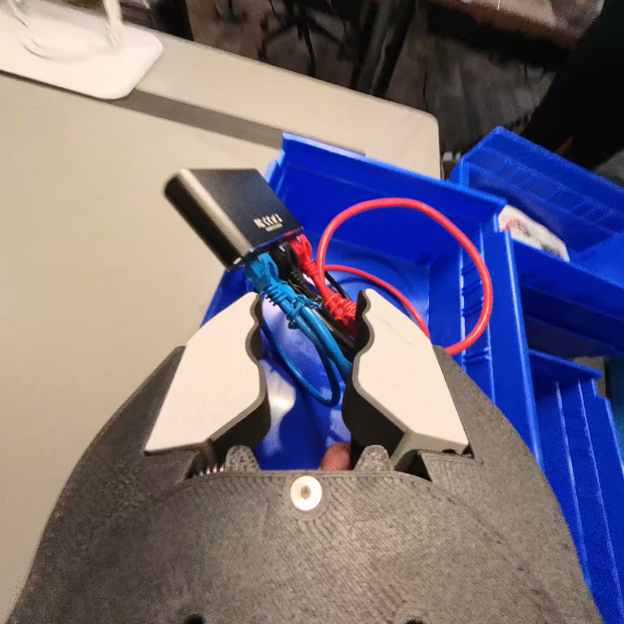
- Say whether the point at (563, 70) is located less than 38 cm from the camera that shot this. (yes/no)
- no
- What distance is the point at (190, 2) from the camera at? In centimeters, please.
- 202 cm
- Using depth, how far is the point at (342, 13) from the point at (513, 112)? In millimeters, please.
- 2022 mm
